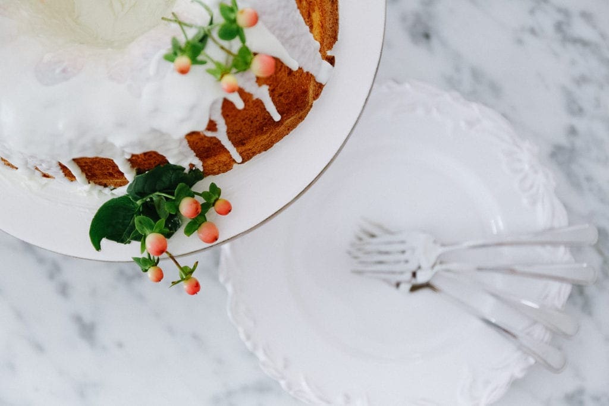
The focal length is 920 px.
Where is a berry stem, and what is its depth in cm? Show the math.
Pixel: (201, 28)
Opposite edges: (162, 17), (236, 54)
Size in pixels = √((236 - 162)² + (54 - 17)²) = 83 px
Real size ≈ 4.3 cm
Depth = focal length × real size / size in pixels = 920 × 4.3 / 83 = 47.7 cm
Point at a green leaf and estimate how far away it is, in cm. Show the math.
Pixel: (162, 181)
Opposite edges: (126, 189), (201, 172)
Size in pixels = √((201 - 126)² + (189 - 172)²) = 77 px
Real size ≈ 4.5 cm
Depth = focal length × real size / size in pixels = 920 × 4.5 / 77 = 53.8 cm
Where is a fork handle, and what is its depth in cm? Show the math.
Pixel: (534, 271)
Opposite edges: (437, 266), (595, 274)
Size in pixels = √((595 - 437)² + (274 - 266)²) = 158 px
Real size ≈ 11.5 cm
Depth = focal length × real size / size in pixels = 920 × 11.5 / 158 = 67.0 cm
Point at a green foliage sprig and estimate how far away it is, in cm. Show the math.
Pixel: (153, 212)
Opposite edges: (94, 245), (214, 183)
Size in pixels = √((214 - 94)² + (245 - 183)²) = 135 px
Real size ≈ 8.1 cm
Depth = focal length × real size / size in pixels = 920 × 8.1 / 135 = 55.2 cm
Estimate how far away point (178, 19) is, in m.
0.498
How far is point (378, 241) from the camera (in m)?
0.672
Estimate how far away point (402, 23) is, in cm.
71.3
